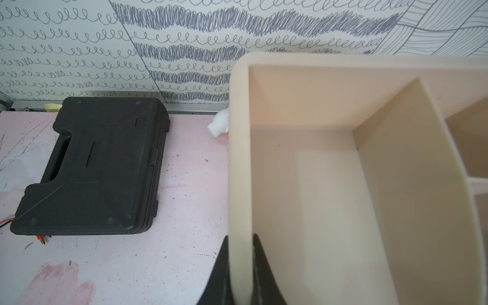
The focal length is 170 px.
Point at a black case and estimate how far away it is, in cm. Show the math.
Pixel: (94, 195)
Edge pixels: (89, 234), (91, 97)
Size in the image = sqrt((91 - 89)^2 + (234 - 97)^2) = 137 px
Physical size ≈ 23.1 cm
Distance = focal length * physical size / size in the image = 170 * 23.1 / 137 = 28.7 cm
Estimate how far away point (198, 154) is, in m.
0.364
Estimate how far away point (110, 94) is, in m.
0.399
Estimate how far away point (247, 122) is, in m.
0.081
